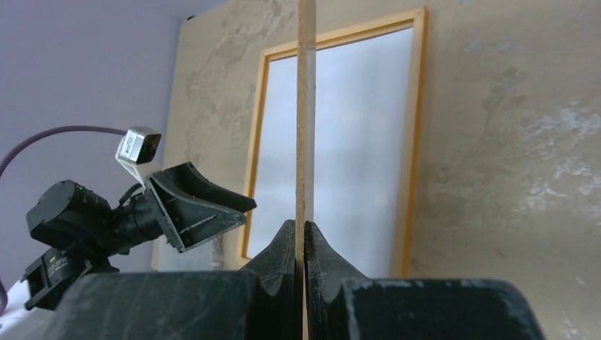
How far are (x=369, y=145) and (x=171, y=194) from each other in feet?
0.957

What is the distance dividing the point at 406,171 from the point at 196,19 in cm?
73.4

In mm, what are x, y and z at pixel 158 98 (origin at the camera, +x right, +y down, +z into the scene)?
(-400, -202, 893)

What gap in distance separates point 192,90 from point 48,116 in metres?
0.320

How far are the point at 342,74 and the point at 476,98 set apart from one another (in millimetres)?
219

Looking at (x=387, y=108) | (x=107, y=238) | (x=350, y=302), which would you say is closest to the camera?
(x=350, y=302)

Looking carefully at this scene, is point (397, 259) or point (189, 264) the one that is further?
point (189, 264)

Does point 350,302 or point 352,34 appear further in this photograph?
point 352,34

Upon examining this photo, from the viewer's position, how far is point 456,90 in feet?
1.360

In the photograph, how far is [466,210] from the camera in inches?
15.35

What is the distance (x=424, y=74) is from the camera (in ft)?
1.456

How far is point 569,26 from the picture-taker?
0.346 meters

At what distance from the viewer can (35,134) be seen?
2.229 feet

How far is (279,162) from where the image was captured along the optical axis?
60.3 centimetres

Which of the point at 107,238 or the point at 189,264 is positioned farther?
the point at 189,264

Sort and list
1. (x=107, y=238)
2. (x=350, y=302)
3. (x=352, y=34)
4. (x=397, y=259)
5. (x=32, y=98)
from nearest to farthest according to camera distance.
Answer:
(x=350, y=302), (x=107, y=238), (x=397, y=259), (x=352, y=34), (x=32, y=98)

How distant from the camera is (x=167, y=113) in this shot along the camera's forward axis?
91.3cm

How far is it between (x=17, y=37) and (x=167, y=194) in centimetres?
60.8

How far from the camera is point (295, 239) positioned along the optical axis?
111 millimetres

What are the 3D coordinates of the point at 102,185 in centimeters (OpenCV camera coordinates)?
(-49.6, 3.9, 78.9)

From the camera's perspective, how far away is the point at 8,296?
0.391 m

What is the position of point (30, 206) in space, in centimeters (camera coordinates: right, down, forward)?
(-58.4, 7.9, 68.3)

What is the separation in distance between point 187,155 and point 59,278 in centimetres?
47.6
